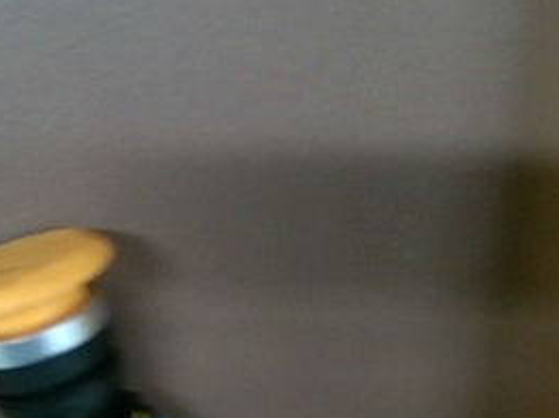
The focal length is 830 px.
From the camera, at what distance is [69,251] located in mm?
161

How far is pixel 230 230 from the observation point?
0.182m

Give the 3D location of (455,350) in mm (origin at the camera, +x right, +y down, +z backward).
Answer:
(39, 32, -189)

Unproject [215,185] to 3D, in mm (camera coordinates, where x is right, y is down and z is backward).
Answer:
(-14, -5, -180)

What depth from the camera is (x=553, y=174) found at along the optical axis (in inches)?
7.13

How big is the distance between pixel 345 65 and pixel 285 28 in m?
0.014

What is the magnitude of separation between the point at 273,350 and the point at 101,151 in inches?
2.32

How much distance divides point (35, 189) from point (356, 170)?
7.0 centimetres

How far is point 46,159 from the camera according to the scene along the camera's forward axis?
177mm

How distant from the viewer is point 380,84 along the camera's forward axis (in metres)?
0.176

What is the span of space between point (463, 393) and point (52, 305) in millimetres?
95

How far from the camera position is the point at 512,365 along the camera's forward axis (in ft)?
0.623

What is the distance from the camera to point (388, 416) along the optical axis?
192 millimetres

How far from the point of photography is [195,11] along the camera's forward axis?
0.172 meters

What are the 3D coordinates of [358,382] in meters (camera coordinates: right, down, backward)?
(0.018, 0.040, -0.190)

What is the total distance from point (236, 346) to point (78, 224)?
4.5cm

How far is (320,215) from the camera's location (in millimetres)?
182

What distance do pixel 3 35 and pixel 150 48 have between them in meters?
0.031
